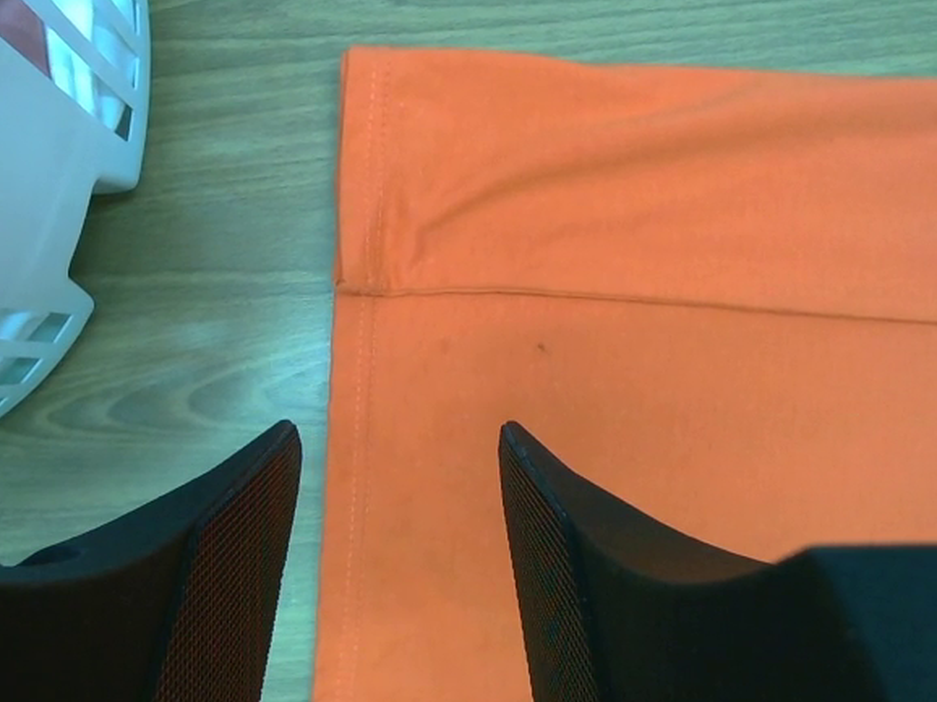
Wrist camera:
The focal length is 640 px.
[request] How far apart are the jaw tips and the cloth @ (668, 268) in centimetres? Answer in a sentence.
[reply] Distance is 16.8cm.
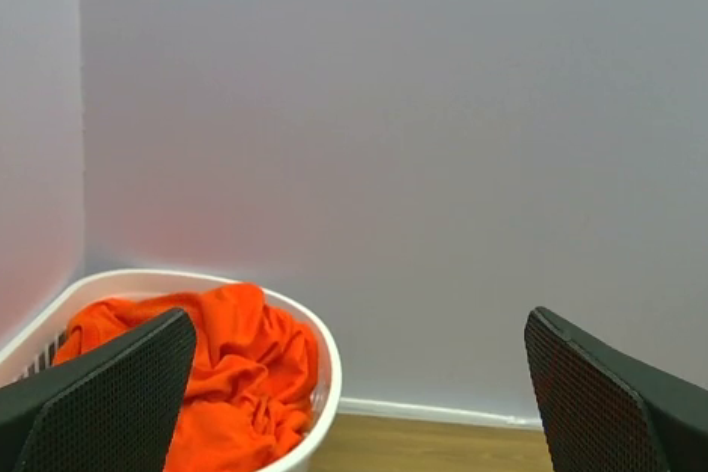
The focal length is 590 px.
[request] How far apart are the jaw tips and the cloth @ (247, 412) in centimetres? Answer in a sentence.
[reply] Distance is 42.0cm.
